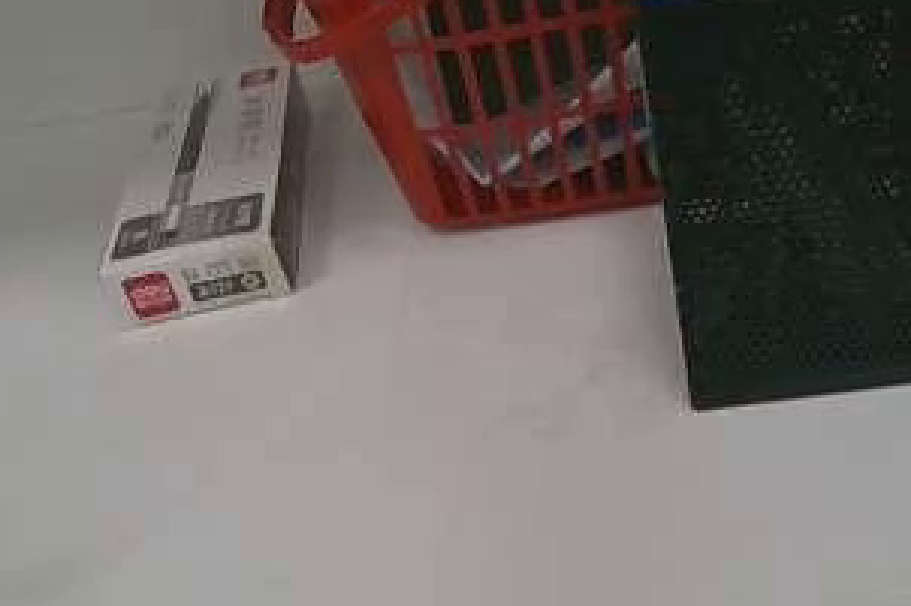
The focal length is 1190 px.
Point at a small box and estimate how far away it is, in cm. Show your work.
Location: (209, 224)
Endpoints: (123, 188), (301, 198)
Size in pixels = √((301 − 123)² + (198 − 188)²) = 178 px
Real size ≈ 6.3 cm
Depth = focal length × real size ÷ size in pixels = 1190 × 6.3 ÷ 178 = 42.1 cm
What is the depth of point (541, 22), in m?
0.339
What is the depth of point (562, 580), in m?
0.278
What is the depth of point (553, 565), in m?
0.281
